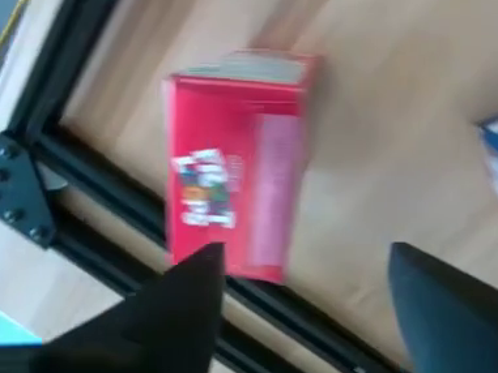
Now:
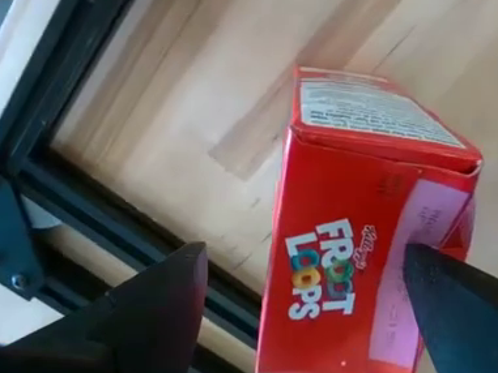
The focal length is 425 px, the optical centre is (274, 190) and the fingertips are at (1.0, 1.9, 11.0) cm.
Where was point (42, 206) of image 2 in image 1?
[53, 170]
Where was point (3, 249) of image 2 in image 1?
[23, 207]
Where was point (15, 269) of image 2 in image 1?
[33, 223]
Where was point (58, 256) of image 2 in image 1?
[67, 214]
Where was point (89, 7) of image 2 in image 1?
[80, 13]
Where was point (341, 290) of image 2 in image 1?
[222, 207]
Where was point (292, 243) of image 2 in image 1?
[179, 162]
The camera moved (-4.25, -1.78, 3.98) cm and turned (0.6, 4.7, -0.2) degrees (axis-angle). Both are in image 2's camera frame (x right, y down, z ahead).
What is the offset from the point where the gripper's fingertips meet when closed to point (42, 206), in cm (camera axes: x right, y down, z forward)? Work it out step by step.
Same point in image 1: (53, 170)
Lens distortion: small
With the camera's turn undone = (53, 170) rotated by (-0.6, -4.7, 0.2) degrees = (7, 173)
Shift in x = 7 − 42 = -35 px
Pixels from centre = 7 − 274 = -267 px
Depth = (focal length × move right − pixels from centre × move ahead) ÷ shift = (425 × (-4.25) − (-267) × 3.98) ÷ (-35) = (-1806.25 − (-1062.66)) ÷ (-35) = -743.59 ÷ (-35) = 21.2 cm
Right of the camera = (x − centre x) × depth ÷ focal length = (42 − 274) × 21.2 ÷ 425 = -11.6 cm
Down from the camera = (y − centre y) × depth ÷ focal length = (206 − 190) × 21.2 ÷ 425 = 0.8 cm
Offset = (right, down, depth) − fingertips = (-11.6, 0.8, 21.2) − (1.0, 1.9, 11.0) = (-12.6, -1.1, 10.2) cm
Would closing now pinch that exact spot? no
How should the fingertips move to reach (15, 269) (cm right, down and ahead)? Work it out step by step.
Same point in image 1: (33, 223)
Lens distortion: small
With the camera's turn undone = (33, 223) rotated by (-0.6, -4.7, 0.2) degrees = (-16, 228)
Shift in y = 228 − 269 = -41 px
Pixels from centre = 228 − 190 = 38 px
Depth = (focal length × move down − pixels from centre × move ahead) ÷ shift = (425 × (-1.78) − 38 × 3.98) ÷ (-41) = (-756.5 − 151.24) ÷ (-41) = -907.74 ÷ (-41) = 22.1 cm
Right of the camera ≈ -13.6 cm
Down from the camera ≈ 4.2 cm
Offset = (right, down, depth) − fingertips = (-13.6, 4.2, 22.1) − (1.0, 1.9, 11.0) = (-14.6, 2.3, 11.1) cm
Would closing now pinch that exact spot? no
